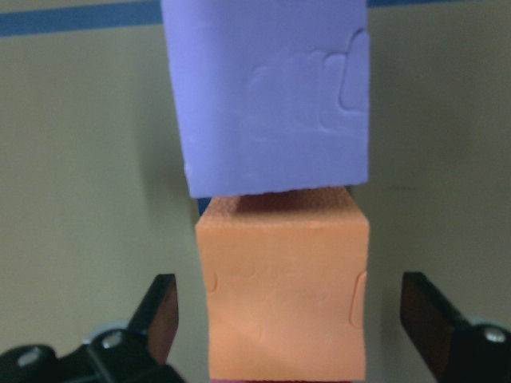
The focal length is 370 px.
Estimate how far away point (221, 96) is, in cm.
11.8
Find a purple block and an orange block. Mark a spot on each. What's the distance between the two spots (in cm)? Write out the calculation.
Purple block: at (270, 73), depth ≈ 11.6 cm
Orange block: at (284, 254), depth ≈ 13.3 cm
Difference across the image ≈ 5.9 cm
Depth difference = 13.3 − 11.6 = 1.7 cm
Distance = √(difference across the image² + depth difference²) = √(5.9² + 1.7²) = 6.1 cm
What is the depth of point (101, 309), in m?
0.23
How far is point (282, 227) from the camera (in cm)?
13.0
